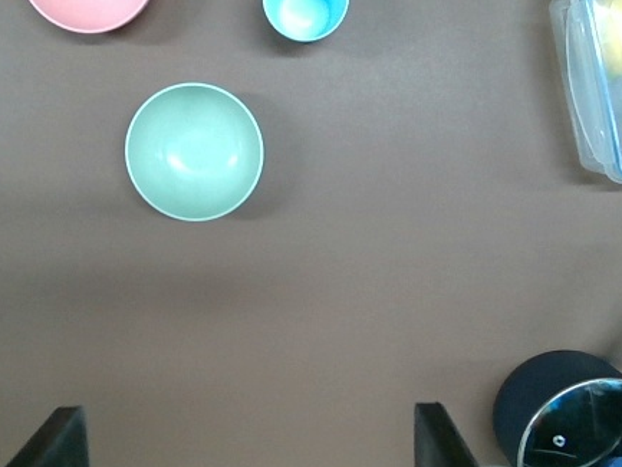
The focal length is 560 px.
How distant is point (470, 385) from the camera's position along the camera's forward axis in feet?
2.162

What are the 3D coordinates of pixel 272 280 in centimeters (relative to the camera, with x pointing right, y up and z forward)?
(-4.4, -5.2, 62.5)

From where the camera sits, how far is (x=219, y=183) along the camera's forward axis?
58.6 cm

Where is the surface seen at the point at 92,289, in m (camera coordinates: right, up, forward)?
(-0.247, -0.063, 0.620)

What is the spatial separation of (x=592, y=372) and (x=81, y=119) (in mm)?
608

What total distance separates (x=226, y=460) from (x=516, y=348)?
0.364 meters

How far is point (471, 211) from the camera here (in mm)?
617

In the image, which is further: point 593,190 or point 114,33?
point 593,190

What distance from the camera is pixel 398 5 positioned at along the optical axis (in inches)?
22.54

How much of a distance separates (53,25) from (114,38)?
0.211 ft

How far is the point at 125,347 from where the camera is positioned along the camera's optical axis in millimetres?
634

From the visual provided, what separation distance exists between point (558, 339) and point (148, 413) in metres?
0.481

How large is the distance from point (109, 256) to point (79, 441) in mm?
497

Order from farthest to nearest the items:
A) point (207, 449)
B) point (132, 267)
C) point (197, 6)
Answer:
point (207, 449) > point (132, 267) > point (197, 6)

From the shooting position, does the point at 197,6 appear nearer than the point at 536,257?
Yes

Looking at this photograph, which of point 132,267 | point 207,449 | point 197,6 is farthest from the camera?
point 207,449

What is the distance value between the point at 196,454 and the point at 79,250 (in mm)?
277

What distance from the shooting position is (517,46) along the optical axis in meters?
0.585

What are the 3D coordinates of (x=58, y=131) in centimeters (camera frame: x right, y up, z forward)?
(-27.4, 11.0, 58.5)

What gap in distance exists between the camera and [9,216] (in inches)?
23.64

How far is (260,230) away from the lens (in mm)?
613

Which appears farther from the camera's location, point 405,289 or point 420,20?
point 405,289

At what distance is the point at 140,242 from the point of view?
611 mm
